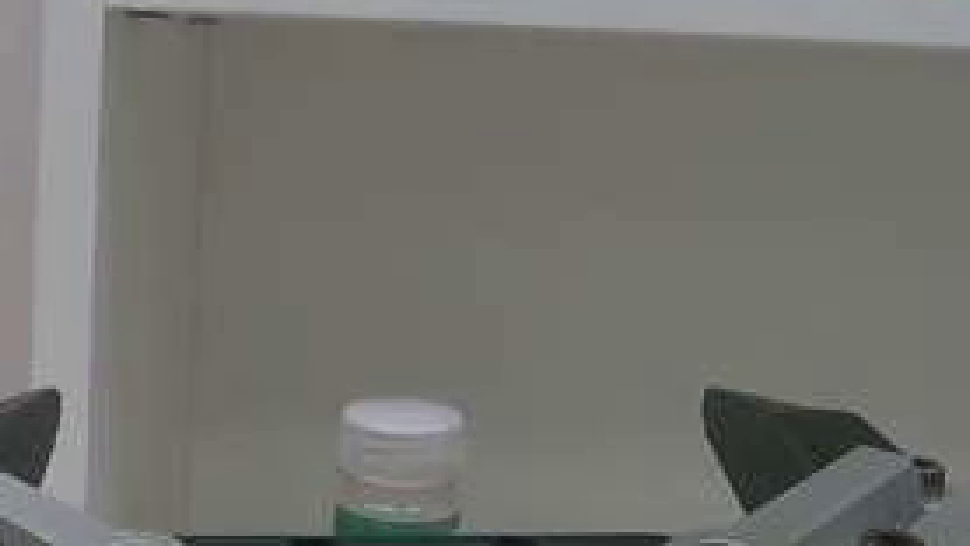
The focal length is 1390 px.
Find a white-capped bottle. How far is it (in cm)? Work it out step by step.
Location: (397, 467)
Endpoints: (337, 467), (460, 467)
Span in the image = 460 - 337 = 123 px
Physical span ≈ 3.8 cm
Distance from the camera = focal length × physical span / span in the image = 1390 × 3.8 / 123 = 42.9 cm
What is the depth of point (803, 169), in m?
0.63
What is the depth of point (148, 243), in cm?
50.2
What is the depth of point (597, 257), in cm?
63.8
